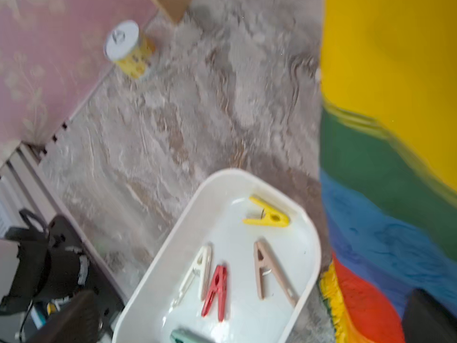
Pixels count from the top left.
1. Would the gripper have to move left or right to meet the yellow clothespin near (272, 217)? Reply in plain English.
Relative to the end effector, the yellow clothespin near (272, 217) falls on the right.
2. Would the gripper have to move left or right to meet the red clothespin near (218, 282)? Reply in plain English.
Relative to the end effector, the red clothespin near (218, 282) falls on the left.
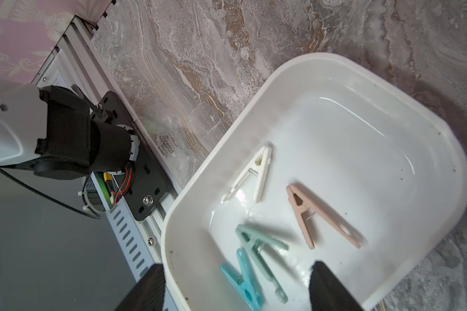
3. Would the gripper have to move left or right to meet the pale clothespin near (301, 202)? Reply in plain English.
Relative to the end effector, the pale clothespin near (301, 202) falls on the right.
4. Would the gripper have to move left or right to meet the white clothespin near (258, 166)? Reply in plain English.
Relative to the end effector, the white clothespin near (258, 166) falls on the right.
